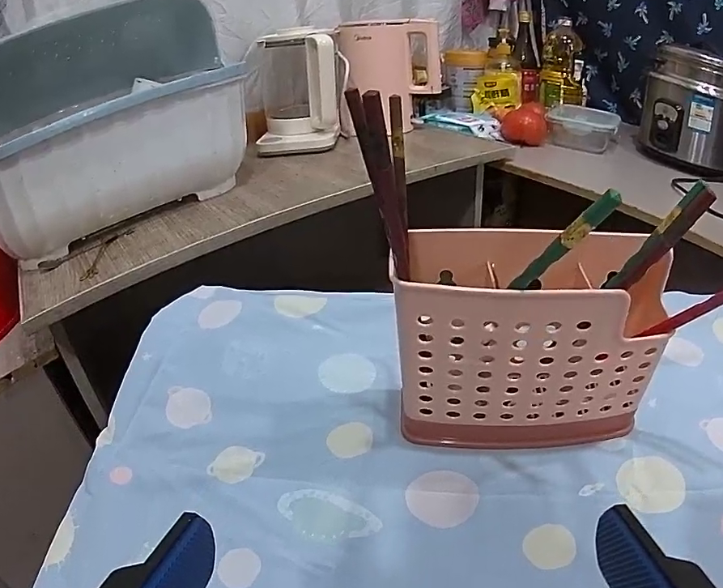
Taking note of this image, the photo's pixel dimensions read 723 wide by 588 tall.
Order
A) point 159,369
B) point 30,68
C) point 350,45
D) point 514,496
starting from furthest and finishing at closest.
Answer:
point 350,45, point 30,68, point 159,369, point 514,496

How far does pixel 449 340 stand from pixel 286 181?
1.625 feet

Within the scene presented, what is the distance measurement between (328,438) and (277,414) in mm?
50

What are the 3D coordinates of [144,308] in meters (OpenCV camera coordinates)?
(-0.282, 0.012, 0.606)

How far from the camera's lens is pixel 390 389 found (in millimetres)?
398

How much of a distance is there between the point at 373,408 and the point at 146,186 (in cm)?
44.3

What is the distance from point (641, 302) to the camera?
31.5cm

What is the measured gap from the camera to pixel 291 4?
87.1 cm

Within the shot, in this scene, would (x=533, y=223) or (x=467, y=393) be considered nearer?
(x=467, y=393)

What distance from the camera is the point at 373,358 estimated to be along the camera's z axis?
1.409 ft

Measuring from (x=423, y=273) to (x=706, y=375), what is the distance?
0.936ft

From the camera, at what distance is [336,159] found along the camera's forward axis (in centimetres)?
80.0

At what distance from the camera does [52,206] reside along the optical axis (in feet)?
1.740

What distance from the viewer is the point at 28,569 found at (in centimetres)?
58.8

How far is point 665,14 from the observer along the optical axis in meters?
0.953

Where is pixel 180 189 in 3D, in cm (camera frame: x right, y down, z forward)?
(-25.0, -15.1, 65.3)

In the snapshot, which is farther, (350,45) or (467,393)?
(350,45)

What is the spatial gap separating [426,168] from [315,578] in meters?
0.618

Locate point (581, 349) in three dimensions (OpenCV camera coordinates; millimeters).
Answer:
(136, 32, 286)

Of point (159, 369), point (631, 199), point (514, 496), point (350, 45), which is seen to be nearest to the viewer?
point (514, 496)

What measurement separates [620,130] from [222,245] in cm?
105.3

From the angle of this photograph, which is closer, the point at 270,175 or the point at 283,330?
the point at 283,330

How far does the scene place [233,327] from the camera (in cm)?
46.7
